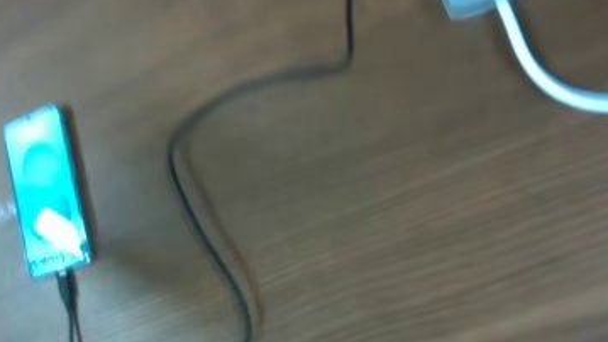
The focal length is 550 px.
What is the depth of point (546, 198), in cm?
35.7
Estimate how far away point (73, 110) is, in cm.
49.9
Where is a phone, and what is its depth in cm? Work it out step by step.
Location: (41, 148)
Opposite edges: (36, 110), (64, 270)
Span in the image = √((64 − 36)² + (270 − 110)²) = 162 px
Real span ≈ 15.0 cm
Depth = focal length × real span / span in the image = 550 × 15.0 / 162 = 50.9 cm
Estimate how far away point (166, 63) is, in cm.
46.8
